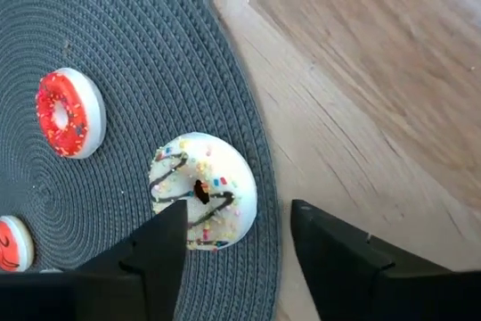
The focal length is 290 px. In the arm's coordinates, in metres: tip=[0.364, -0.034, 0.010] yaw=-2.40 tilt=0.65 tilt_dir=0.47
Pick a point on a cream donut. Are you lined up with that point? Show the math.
Cream donut: at (203, 189)
Going straight down, the gripper lands at: (245, 211)
Error right in the image ≈ -0.012 m
Error up in the image ≈ 0.009 m
Image right, in the arm's axes = (cos(yaw), sin(yaw)) = (cos(-2.40), sin(-2.40)) = (-0.737, -0.675)
Image up, in the arm's axes = (-sin(yaw), cos(yaw)) = (0.675, -0.737)
Move = error right * image right + error up * image up = -0.012 * (-0.737, -0.675) + 0.009 * (0.675, -0.737) = (0.015, 0.001) m
Target = tip + move = (0.364, -0.034) + (0.015, 0.001) = (0.379, -0.033) m
Length of the move = sqrt(0.015^2 + 0.001^2) = 0.015 m
Lined up (within 0.02 m)? 0.015 < 0.02, so yes
